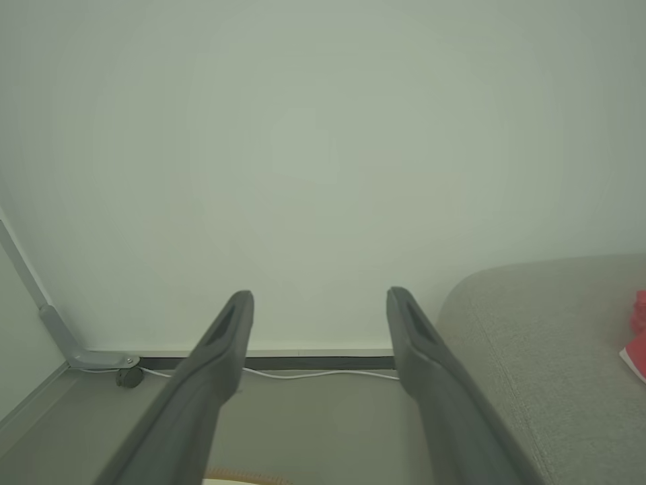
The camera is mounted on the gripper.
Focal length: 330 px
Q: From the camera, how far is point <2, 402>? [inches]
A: 27.1in
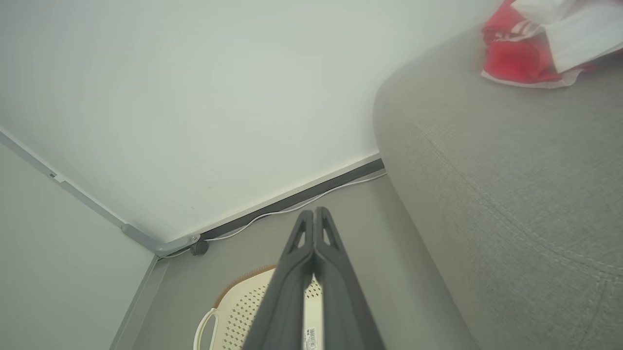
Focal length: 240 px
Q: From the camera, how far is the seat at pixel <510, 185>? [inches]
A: 7.9in
